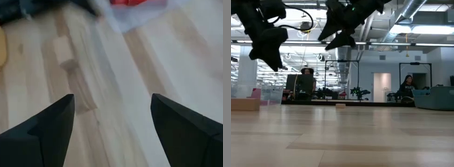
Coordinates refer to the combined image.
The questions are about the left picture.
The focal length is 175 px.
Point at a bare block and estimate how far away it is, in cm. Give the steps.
Location: (64, 51)
Edges: (58, 37), (70, 69)
Apparent size = √((70 - 58)² + (69 - 37)²) = 34 px
True size ≈ 6.9 cm
Depth = focal length × true size / apparent size = 175 × 6.9 / 34 = 35.5 cm
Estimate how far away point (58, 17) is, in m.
0.417
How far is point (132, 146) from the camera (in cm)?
26.4
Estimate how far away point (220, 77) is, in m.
0.277
